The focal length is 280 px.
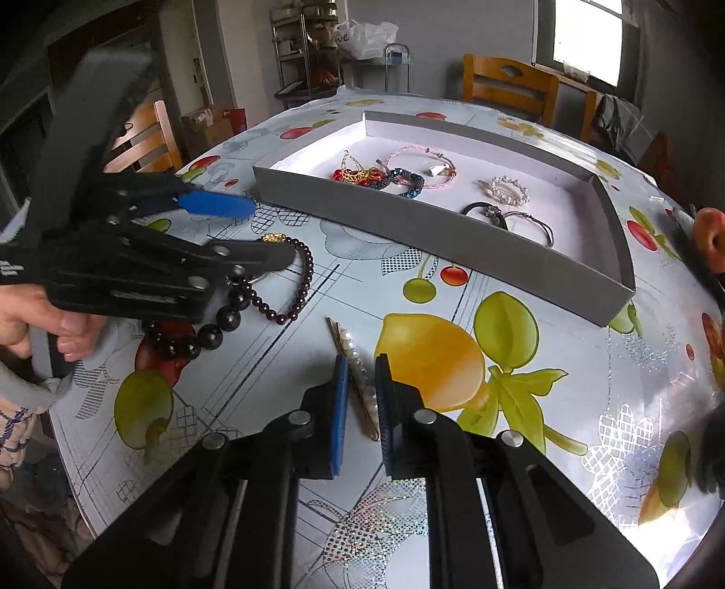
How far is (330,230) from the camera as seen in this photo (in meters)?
0.198

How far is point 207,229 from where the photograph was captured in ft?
0.711

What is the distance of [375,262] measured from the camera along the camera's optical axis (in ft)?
0.573

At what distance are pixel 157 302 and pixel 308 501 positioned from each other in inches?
4.09

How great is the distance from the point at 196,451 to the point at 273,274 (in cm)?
13.0

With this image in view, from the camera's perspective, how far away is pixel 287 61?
5.782 feet

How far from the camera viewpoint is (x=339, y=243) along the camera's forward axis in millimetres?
188

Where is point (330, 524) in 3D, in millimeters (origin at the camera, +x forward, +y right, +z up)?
(85, -12, -92)

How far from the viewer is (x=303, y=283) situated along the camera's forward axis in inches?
6.39

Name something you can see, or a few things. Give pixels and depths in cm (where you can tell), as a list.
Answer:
- grey tray (408, 222): 16.5 cm
- large dark bead bracelet (212, 333)
- fruit-print cover (453, 354): 13.2 cm
- pearl hair clip (357, 376): 12.5 cm
- gold charm (273, 238)

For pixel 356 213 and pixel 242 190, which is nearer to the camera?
pixel 356 213

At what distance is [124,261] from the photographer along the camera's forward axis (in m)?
0.077

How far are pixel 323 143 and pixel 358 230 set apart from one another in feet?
0.460

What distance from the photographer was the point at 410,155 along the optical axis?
0.273m

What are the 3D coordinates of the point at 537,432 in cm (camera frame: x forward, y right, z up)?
(10.0, 8.4, -6.4)

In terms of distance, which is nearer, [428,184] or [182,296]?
[182,296]

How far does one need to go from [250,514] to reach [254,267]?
116mm

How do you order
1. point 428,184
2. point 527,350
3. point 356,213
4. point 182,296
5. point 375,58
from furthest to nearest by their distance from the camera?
point 375,58 > point 428,184 > point 356,213 > point 527,350 > point 182,296
